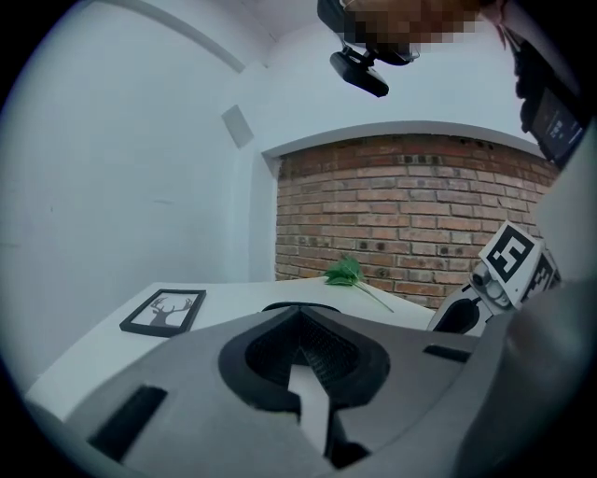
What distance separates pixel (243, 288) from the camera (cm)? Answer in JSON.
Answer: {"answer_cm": 44.4}
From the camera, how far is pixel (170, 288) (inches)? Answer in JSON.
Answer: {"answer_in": 13.6}
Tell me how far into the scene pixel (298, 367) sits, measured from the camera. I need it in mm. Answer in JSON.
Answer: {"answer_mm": 160}
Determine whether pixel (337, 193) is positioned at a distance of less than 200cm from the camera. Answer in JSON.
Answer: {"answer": true}
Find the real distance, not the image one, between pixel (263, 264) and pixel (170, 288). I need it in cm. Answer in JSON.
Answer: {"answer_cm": 49.9}
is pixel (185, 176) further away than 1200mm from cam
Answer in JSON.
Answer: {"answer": false}
